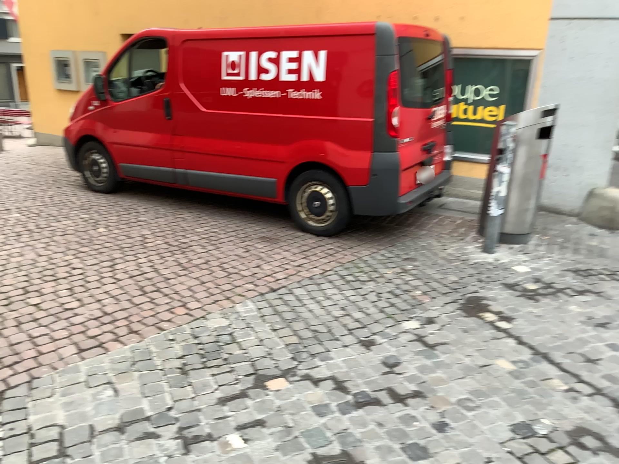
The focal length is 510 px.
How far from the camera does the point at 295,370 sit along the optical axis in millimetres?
2682

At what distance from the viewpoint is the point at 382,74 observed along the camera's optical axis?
4.26 metres

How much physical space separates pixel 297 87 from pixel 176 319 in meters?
2.40

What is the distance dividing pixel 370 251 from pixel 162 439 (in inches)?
110

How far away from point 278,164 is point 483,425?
10.2ft

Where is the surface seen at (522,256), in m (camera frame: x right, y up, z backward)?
(1.91, -0.21, -4.50)

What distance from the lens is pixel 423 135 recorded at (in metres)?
4.62

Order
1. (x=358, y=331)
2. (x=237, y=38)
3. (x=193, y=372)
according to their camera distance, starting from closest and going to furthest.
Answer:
(x=193, y=372), (x=358, y=331), (x=237, y=38)

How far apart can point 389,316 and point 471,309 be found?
23.4 inches

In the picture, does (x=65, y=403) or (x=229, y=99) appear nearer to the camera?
(x=65, y=403)

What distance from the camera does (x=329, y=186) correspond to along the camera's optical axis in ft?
15.4

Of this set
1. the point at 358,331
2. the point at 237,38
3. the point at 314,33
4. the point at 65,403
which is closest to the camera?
the point at 65,403

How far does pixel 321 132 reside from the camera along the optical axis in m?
4.59

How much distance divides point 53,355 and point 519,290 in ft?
10.4

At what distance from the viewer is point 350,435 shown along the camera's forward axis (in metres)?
2.20

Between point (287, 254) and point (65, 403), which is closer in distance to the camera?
point (65, 403)

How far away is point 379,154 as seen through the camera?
14.6 ft

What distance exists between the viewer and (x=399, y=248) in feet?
15.4

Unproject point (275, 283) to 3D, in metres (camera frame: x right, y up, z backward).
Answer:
(-0.21, -0.37, -3.81)

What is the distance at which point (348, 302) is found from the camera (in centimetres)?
354

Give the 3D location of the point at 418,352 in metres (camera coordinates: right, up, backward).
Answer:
(0.64, -0.68, -2.90)

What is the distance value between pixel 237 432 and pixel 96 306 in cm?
159

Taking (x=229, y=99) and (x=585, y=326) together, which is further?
(x=229, y=99)
